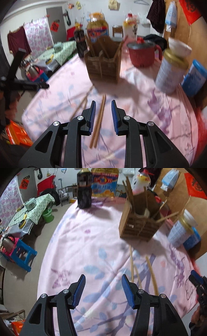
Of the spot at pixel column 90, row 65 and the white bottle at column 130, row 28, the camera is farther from the white bottle at column 130, row 28.
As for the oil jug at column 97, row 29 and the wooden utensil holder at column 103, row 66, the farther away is the oil jug.
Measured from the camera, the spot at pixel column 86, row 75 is 42 centimetres away.
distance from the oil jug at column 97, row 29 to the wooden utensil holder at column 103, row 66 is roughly 34 centimetres
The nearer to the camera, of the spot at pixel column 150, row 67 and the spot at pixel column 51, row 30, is the spot at pixel column 150, row 67.
